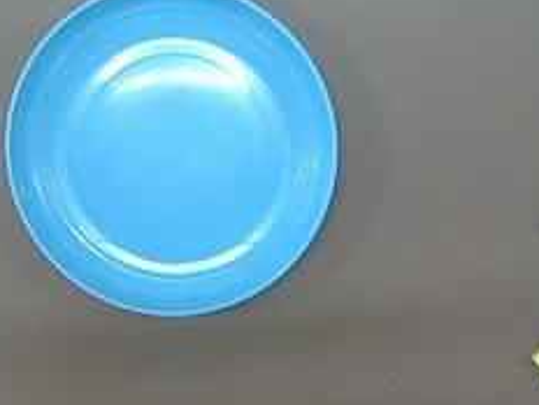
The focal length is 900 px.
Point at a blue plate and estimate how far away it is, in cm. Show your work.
Location: (173, 147)
Endpoints: (5, 148), (338, 148)
Apparent size = 338 - 5 = 333 px
Actual size ~ 19.8 cm
Depth = focal length * actual size / apparent size = 900 * 19.8 / 333 = 53.5 cm
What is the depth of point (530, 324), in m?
0.577
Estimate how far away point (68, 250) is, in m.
0.556
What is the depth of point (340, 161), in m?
0.559
